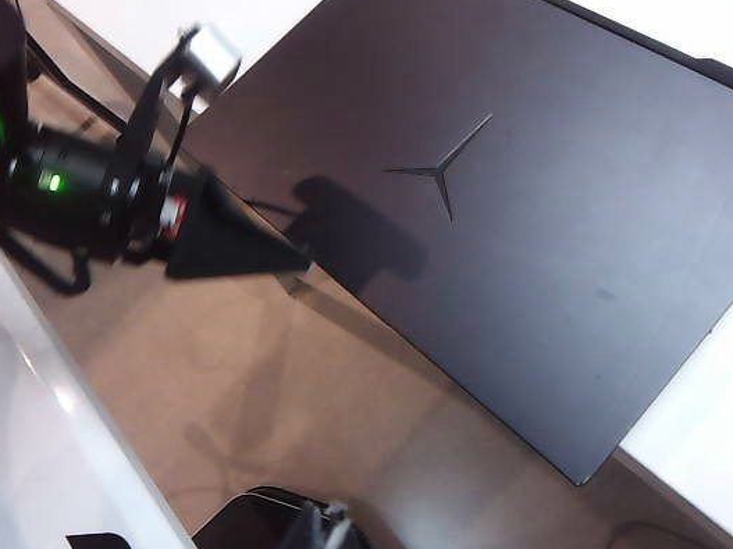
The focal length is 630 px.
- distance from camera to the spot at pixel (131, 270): 136.9 cm
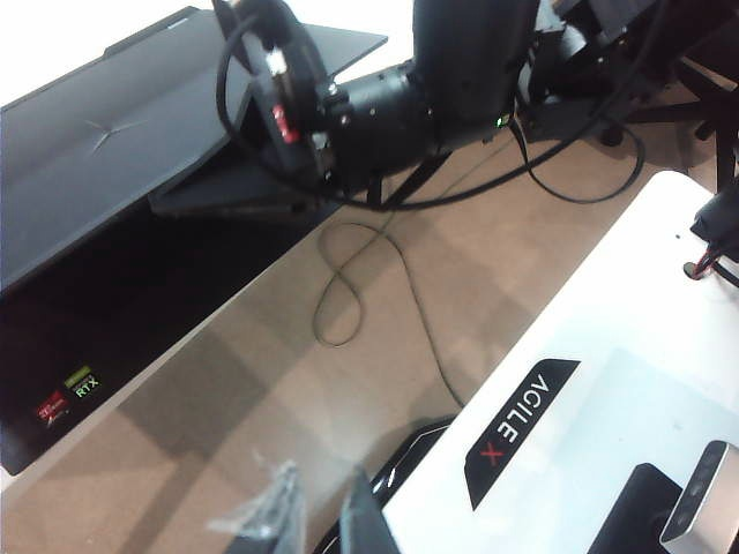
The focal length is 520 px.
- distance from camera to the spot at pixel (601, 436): 40.4 cm
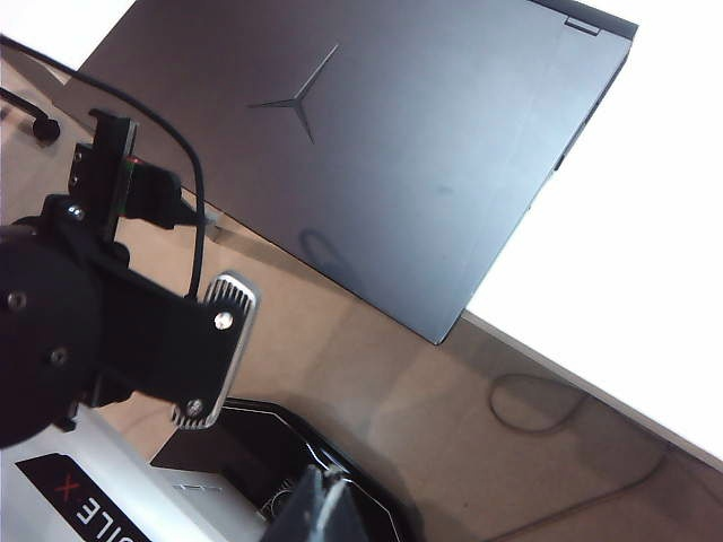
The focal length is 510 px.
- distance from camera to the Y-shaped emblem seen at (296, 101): 36.9 cm
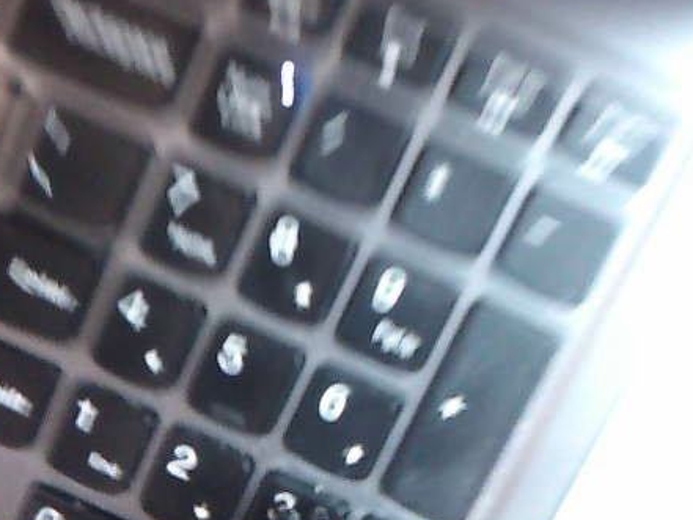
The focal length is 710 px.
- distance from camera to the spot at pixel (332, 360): 10.1 cm
